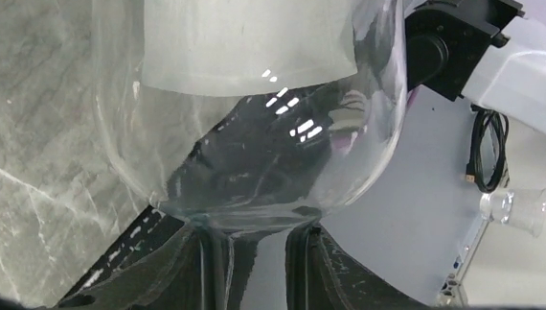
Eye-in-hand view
| viewer distance to the surface at column 51, row 118 | 9.7 in. |
| 3D distance between the surface at column 51, row 118 and the surface at column 63, row 75 | 1.1 in. |
| the surface at column 285, row 298 distance to camera | 5.0 in. |
| distance camera to the surface at column 511, row 264 | 58.6 in. |
